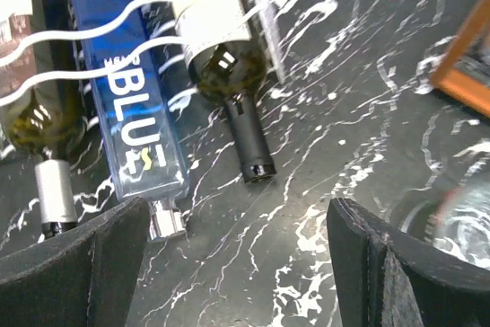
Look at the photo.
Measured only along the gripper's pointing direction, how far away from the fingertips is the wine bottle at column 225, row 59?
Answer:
Measured along the approach axis, the fingertips are short of the wine bottle at column 225, row 59 by 0.205m.
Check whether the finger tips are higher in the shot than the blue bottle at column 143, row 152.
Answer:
No.
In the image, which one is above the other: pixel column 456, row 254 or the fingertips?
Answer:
The fingertips appear above pixel column 456, row 254 in the image.
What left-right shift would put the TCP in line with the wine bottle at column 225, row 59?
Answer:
The lateral move that lines the hand up with the wine bottle at column 225, row 59 is 0.019m left.
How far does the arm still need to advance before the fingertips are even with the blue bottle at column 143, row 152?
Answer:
The approach-axis offset between the TCP and the blue bottle at column 143, row 152 is 0.132m.
